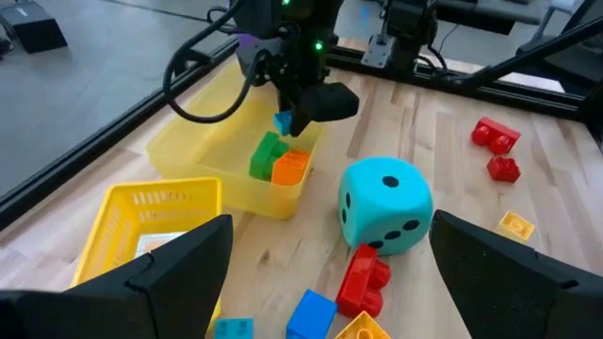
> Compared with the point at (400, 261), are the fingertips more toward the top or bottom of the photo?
Top.
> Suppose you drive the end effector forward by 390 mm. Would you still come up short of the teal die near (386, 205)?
No.
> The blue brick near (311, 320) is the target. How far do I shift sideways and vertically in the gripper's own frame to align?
4 mm to the left / 148 mm down.
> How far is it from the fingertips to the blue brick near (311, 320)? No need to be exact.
About 179 mm.
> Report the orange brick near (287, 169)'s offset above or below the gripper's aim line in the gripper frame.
58 mm down.
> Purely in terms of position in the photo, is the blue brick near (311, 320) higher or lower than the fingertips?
Lower.
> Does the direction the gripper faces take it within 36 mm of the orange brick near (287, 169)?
No.
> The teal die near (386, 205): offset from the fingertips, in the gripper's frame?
67 mm to the right / 72 mm down / 163 mm forward.
